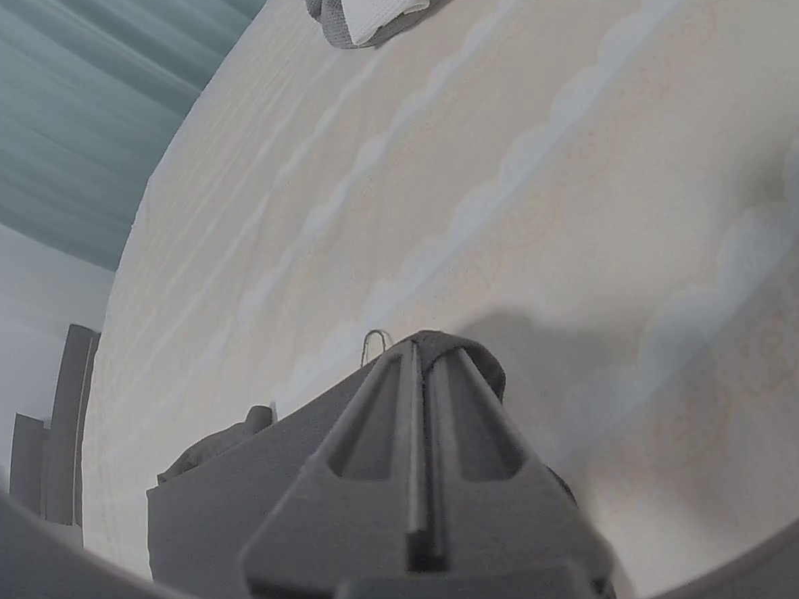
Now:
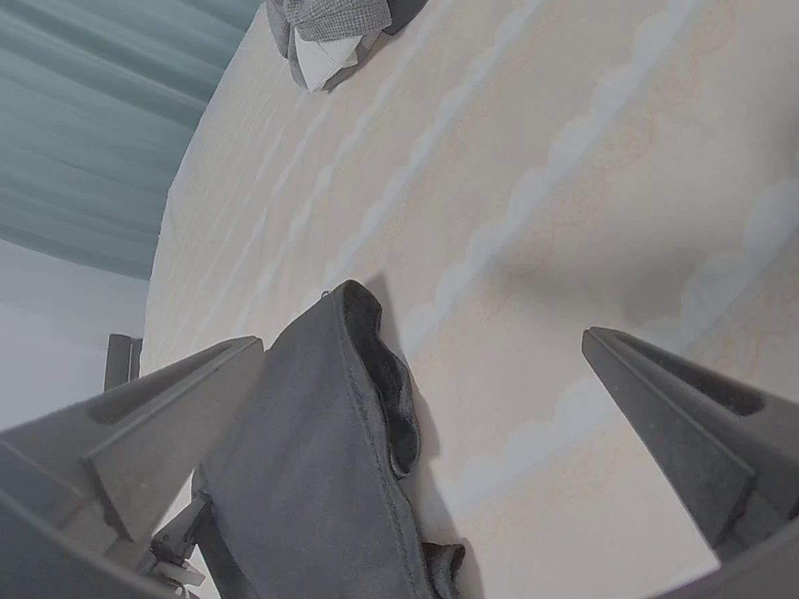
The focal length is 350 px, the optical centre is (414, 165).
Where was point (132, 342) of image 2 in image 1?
[92, 336]
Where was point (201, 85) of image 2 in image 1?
[198, 71]
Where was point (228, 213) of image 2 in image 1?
[213, 202]
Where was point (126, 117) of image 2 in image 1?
[115, 96]
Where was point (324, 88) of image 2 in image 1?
[371, 42]
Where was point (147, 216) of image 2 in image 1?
[124, 204]
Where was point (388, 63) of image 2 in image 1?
[482, 2]
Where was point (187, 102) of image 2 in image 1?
[181, 87]
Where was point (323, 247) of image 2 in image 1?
[368, 255]
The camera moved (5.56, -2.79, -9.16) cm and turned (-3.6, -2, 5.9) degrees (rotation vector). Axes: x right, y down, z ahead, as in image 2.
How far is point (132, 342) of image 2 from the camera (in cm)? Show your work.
In image 1: (92, 336)
Lens distortion: too large to triangulate
Depth: about 180.5 cm
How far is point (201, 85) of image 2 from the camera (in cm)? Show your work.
In image 1: (198, 71)
Lens distortion: too large to triangulate
Depth: about 146.9 cm
